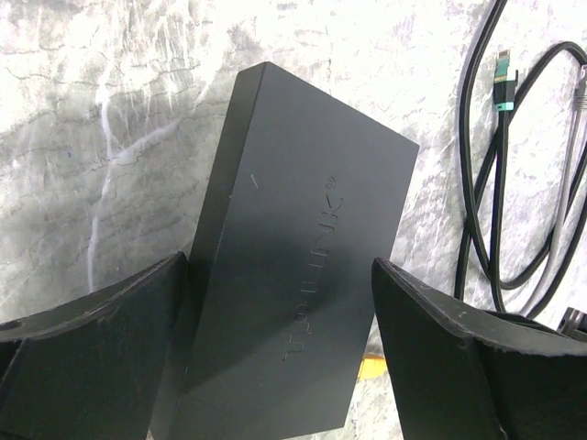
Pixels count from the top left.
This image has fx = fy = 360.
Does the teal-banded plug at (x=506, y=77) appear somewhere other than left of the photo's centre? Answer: yes
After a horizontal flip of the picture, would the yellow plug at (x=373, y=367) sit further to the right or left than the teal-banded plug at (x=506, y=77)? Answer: right
